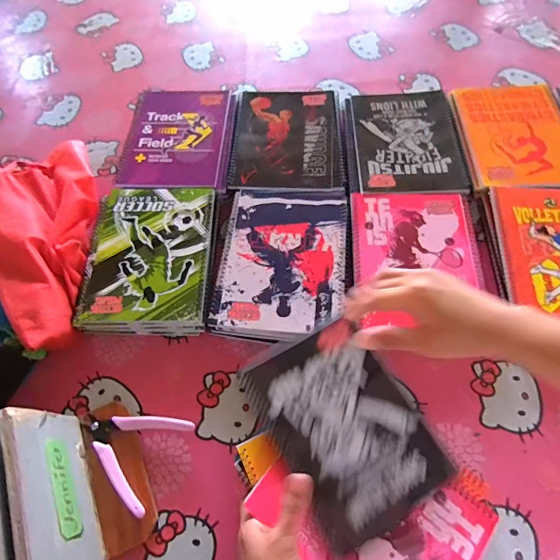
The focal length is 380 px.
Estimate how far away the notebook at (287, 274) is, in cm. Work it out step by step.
Edge pixels: (280, 189), (280, 341)
Actual size ≈ 19.5 cm
Apparent size = 341 - 189 = 152 px
Distance from the camera = focal length * actual size / apparent size = 380 * 19.5 / 152 = 48.8 cm
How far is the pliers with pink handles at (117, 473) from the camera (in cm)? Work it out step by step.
Edge pixels: (81, 424), (194, 424)
Actual size ≈ 12.4 cm
Apparent size = 194 - 81 = 113 px
Distance from the camera = focal length * actual size / apparent size = 380 * 12.4 / 113 = 41.7 cm
